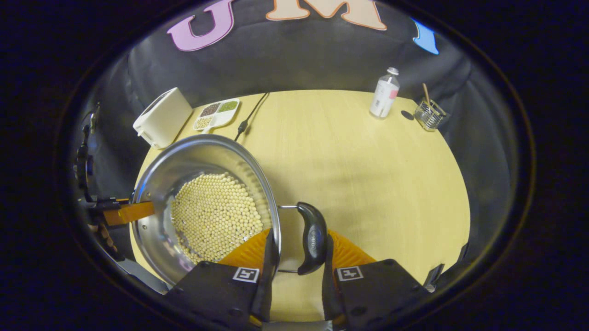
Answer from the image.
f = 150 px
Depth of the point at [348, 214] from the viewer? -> 21.3 centimetres.
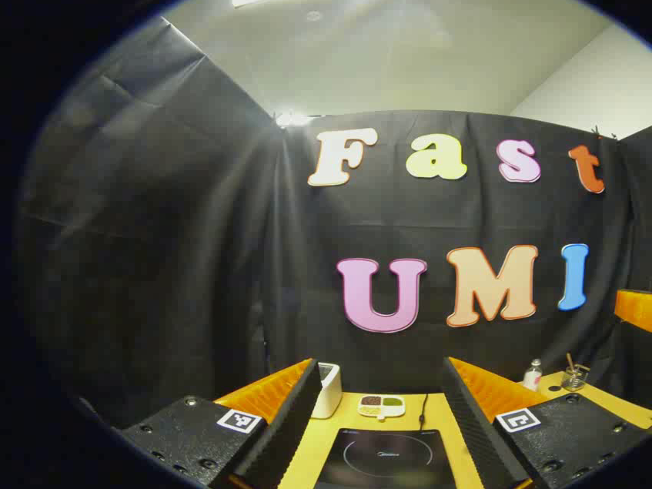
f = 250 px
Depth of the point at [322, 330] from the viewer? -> 80.5 centimetres.
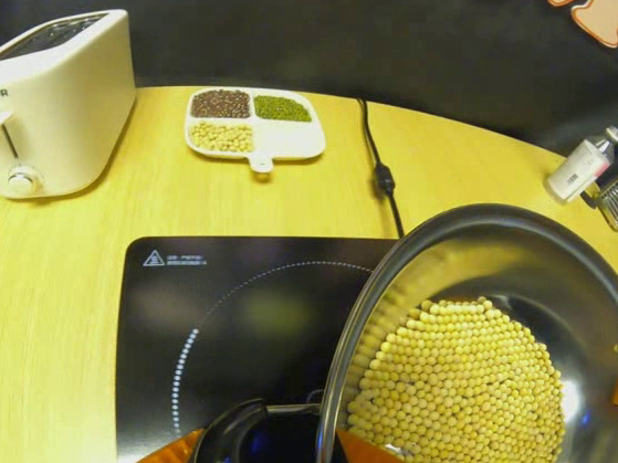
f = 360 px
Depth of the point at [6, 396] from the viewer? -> 16.1 centimetres.
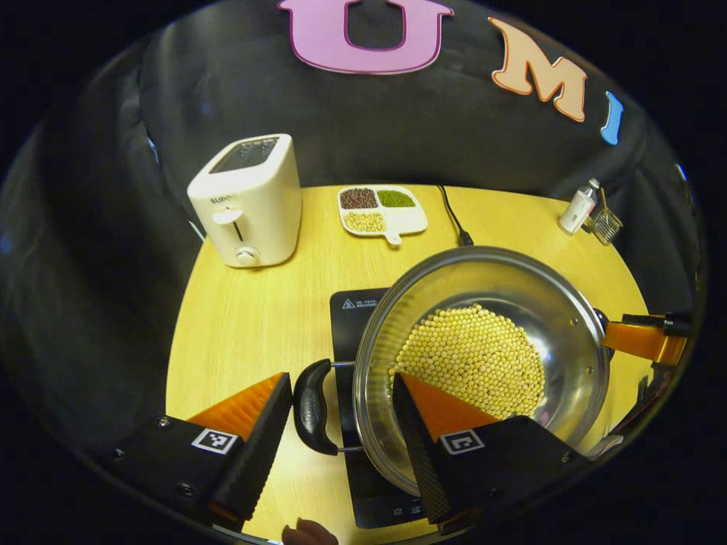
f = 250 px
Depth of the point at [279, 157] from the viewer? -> 26.8 centimetres.
